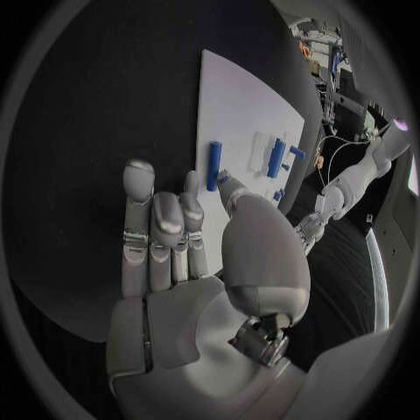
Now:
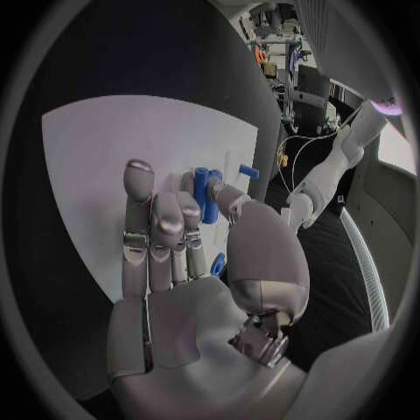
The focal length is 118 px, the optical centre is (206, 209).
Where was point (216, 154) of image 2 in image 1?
[279, 128]
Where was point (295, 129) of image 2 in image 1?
[334, 132]
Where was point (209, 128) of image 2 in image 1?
[278, 108]
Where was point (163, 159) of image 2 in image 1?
[255, 117]
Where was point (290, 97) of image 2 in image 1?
[332, 98]
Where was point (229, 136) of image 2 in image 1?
[287, 119]
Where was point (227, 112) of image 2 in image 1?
[288, 100]
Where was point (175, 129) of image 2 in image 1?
[263, 101]
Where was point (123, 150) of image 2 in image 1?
[239, 100]
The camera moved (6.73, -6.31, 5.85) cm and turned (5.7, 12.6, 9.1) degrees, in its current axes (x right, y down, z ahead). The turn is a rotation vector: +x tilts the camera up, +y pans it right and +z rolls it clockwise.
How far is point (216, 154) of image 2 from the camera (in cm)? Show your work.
Same point in image 1: (279, 128)
Lens distortion: too large to triangulate
Estimated depth ≈ 18.1 cm
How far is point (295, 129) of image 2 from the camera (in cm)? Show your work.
Same point in image 1: (334, 132)
Lens distortion: too large to triangulate
Estimated depth ≈ 85.3 cm
